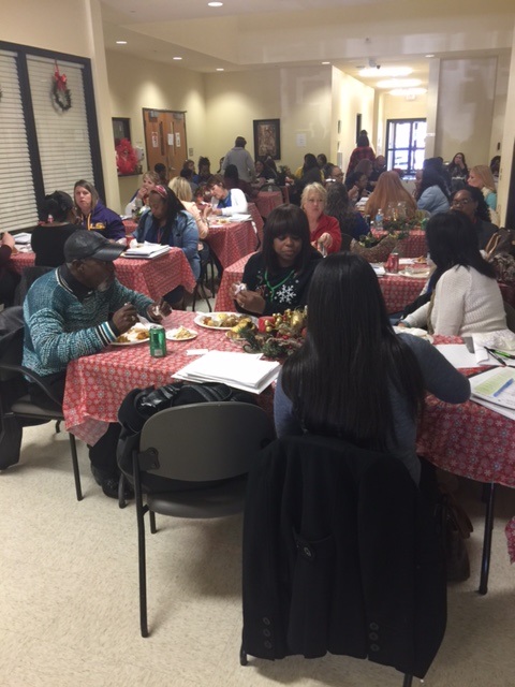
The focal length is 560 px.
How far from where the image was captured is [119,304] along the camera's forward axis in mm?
2609

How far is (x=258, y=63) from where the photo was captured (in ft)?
33.4

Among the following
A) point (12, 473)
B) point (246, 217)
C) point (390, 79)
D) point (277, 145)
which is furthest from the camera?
point (390, 79)

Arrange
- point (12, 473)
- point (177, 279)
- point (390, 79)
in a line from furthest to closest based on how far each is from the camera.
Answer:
point (390, 79), point (177, 279), point (12, 473)

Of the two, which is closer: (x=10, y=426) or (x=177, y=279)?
(x=10, y=426)

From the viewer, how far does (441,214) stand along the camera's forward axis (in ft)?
8.37

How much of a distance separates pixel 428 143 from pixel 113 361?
1044 cm

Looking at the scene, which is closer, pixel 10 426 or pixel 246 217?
pixel 10 426

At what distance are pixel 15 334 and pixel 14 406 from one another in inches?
12.6

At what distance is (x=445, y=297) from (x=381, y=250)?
139cm

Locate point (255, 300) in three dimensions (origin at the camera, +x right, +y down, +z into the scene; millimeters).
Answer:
(-8, -205, 2650)

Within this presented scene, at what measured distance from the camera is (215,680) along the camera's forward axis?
5.55ft

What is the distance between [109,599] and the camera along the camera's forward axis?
2.01m

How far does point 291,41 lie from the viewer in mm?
9711

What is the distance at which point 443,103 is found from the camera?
421 inches

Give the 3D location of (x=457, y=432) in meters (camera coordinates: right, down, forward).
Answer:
(0.63, 0.28, 1.78)

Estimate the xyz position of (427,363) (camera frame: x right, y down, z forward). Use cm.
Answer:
(47, 5, 155)

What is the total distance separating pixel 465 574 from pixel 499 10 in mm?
9268

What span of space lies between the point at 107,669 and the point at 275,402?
99cm

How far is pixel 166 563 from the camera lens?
2184 millimetres

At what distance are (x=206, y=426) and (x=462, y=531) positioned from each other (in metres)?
1.01

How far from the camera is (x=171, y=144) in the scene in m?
10.2

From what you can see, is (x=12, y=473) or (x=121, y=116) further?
(x=121, y=116)
